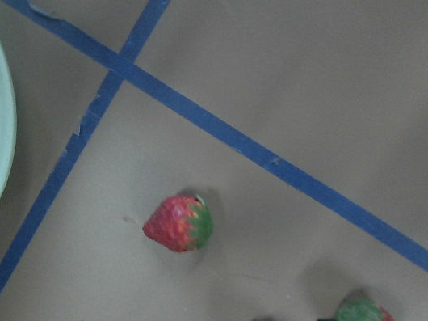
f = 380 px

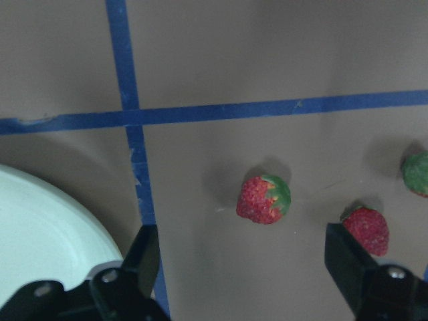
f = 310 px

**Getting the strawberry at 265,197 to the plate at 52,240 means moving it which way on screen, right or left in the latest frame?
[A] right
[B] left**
[B]

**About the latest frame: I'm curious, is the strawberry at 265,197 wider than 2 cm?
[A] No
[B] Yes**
[B]

